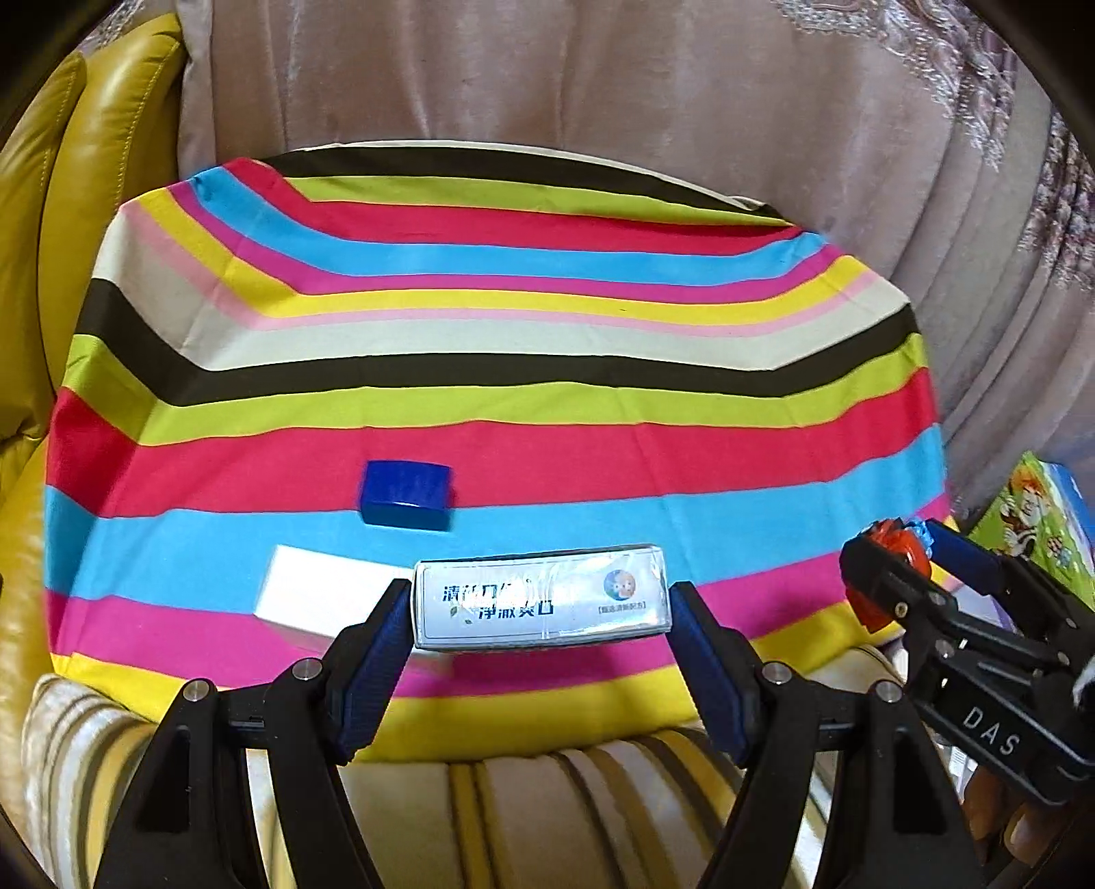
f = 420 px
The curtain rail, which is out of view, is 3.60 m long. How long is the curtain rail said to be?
The curtain rail is said to be 3.60 m long.
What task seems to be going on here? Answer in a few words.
picking up or moving small items
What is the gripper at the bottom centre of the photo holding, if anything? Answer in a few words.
a white box with printed writing
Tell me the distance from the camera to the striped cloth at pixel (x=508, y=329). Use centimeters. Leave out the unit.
37
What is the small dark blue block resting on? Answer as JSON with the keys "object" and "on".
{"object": "small dark blue block", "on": "colourful striped cloth"}
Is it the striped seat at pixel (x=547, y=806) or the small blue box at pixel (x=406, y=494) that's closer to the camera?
striped seat
